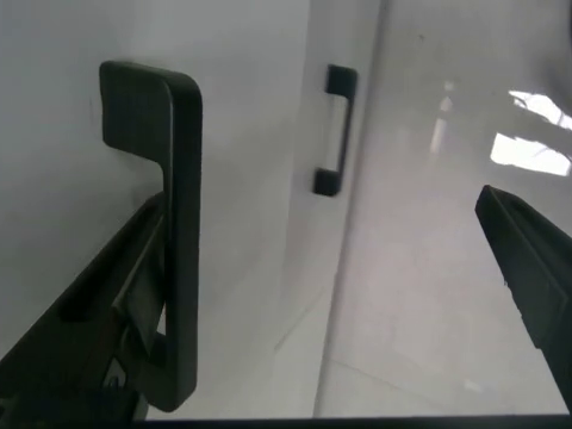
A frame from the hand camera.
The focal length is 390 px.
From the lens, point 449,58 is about 41 centimetres away.
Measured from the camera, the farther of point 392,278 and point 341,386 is point 341,386.
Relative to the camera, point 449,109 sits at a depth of 43 centimetres.
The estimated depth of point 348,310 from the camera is 56 centimetres.
